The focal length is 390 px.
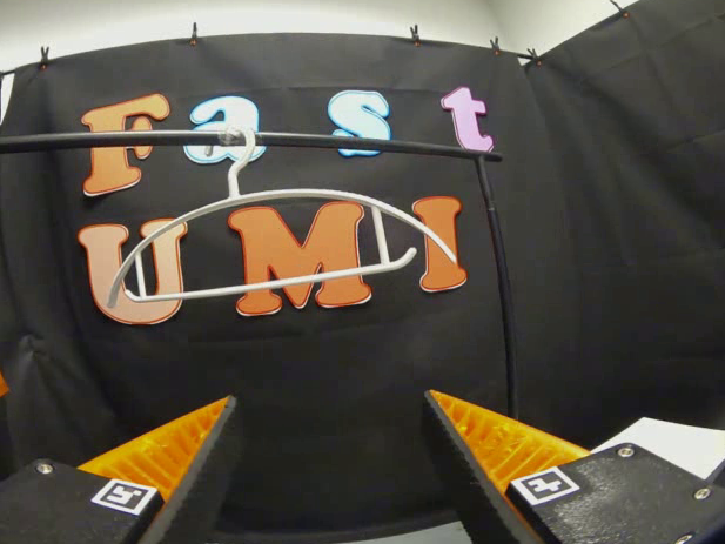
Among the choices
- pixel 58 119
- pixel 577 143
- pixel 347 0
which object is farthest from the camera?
pixel 347 0

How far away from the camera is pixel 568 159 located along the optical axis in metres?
1.301

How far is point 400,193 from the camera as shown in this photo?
1177 millimetres

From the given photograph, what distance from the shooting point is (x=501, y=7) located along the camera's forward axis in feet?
6.180

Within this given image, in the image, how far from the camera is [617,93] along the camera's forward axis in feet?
3.310

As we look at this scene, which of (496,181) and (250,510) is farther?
(496,181)

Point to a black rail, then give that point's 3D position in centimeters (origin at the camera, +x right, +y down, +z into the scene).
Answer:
[155, 140], at (-21.5, -15.2, 32.7)

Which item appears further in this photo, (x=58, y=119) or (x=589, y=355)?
(x=589, y=355)

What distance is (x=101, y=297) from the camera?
88.0cm

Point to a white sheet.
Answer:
[673,443]

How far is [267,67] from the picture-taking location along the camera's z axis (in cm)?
102.5

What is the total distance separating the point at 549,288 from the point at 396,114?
3.002 ft

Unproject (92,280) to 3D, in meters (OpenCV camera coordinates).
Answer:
(-0.755, 0.051, 0.865)

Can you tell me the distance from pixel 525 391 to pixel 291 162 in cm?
122.8

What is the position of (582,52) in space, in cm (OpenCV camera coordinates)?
(93.7, -95.4, 108.5)

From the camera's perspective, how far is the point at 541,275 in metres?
1.308

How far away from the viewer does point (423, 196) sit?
121.0 cm

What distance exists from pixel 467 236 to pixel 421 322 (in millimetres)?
363

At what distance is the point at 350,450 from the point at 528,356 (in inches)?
28.39
